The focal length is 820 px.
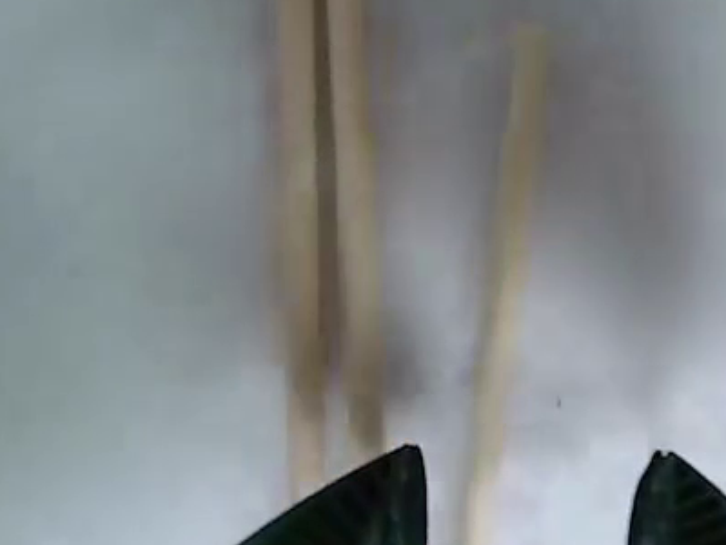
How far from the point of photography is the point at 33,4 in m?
0.131

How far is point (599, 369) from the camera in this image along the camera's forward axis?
0.137 m

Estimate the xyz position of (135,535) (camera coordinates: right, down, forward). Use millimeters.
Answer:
(-40, 46, 146)

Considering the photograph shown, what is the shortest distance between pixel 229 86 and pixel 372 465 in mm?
62

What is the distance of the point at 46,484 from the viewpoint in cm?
14.5

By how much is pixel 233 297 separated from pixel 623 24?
0.249ft

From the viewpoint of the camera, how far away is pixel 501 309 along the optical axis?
13.6 centimetres

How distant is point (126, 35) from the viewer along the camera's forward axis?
5.17 inches

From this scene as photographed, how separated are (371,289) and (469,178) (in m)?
0.024

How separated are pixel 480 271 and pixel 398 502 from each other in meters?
0.040

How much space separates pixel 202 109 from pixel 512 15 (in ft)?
0.164

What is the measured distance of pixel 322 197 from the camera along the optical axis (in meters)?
0.134

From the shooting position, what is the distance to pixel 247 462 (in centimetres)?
14.3

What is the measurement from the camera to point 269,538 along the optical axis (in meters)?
0.108

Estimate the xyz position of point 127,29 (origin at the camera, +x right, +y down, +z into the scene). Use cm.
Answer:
(-3.5, -3.6, 13.1)

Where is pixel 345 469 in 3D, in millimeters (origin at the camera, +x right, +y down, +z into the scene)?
(-3, 34, 143)

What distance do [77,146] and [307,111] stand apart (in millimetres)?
36

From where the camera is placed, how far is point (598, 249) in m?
0.133
